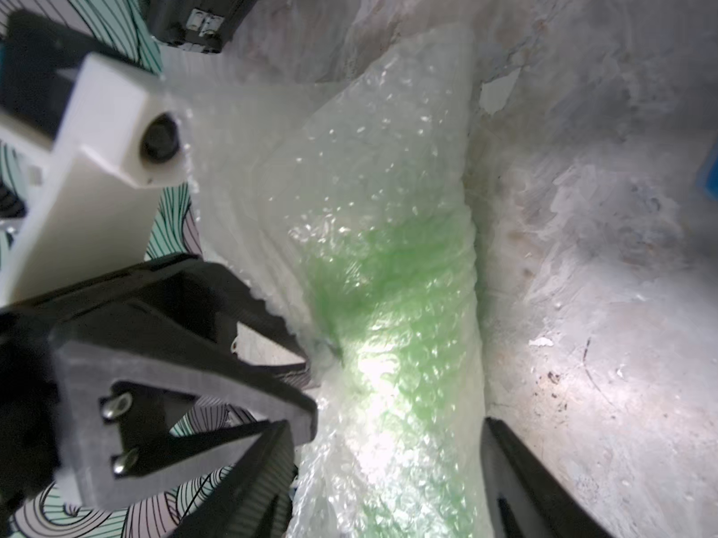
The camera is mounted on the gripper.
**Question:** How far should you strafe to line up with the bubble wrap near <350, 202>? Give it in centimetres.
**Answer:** left 1.3 cm

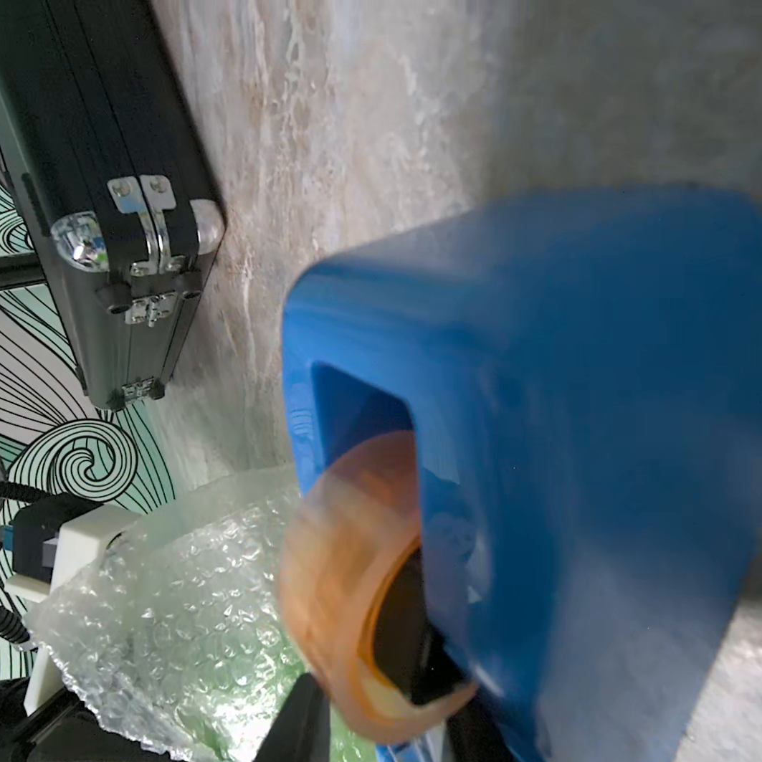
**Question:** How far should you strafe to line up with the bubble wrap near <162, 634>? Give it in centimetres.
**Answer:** left 7.8 cm

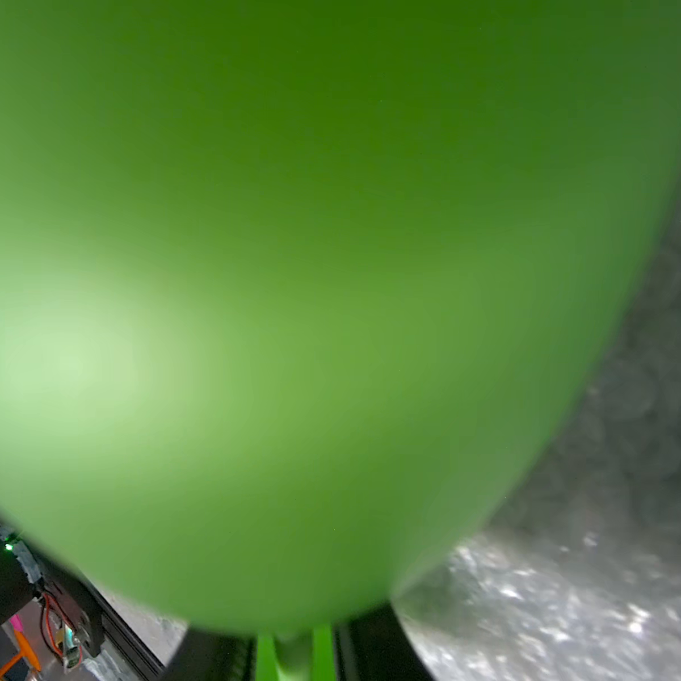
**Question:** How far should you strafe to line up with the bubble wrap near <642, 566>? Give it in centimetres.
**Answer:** right 7.0 cm

